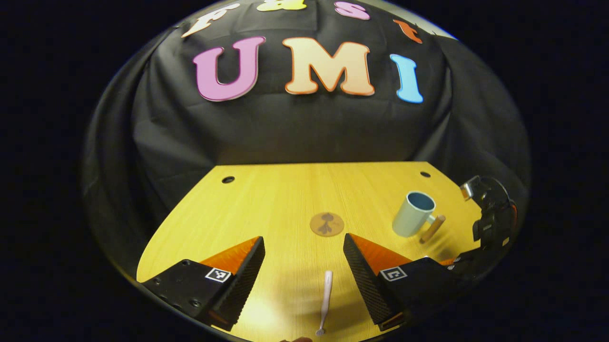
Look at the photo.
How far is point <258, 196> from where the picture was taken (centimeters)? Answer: ~45.0 centimeters
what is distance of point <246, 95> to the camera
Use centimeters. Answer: ~45.8 centimeters
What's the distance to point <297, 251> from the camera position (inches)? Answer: ~11.1 inches
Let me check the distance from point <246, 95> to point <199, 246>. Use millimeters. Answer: ~557 millimeters
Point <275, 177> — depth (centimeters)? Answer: ~55.5 centimeters
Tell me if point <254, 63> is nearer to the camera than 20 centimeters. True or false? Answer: false
